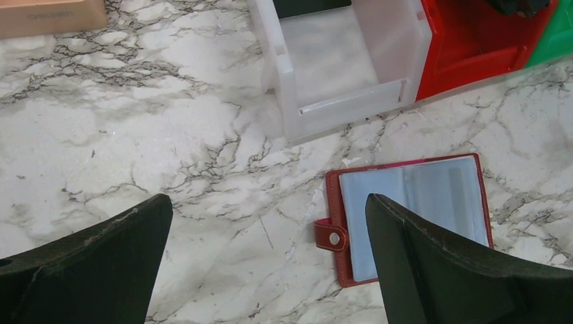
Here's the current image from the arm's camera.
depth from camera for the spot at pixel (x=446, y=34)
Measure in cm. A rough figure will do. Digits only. 33
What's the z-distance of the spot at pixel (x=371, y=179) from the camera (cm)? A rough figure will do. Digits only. 30
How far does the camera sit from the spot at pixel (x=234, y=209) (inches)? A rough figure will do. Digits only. 11
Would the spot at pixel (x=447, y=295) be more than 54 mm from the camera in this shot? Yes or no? Yes
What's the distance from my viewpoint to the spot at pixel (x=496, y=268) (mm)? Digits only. 67
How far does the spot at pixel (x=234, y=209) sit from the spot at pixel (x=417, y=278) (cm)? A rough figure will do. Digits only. 21
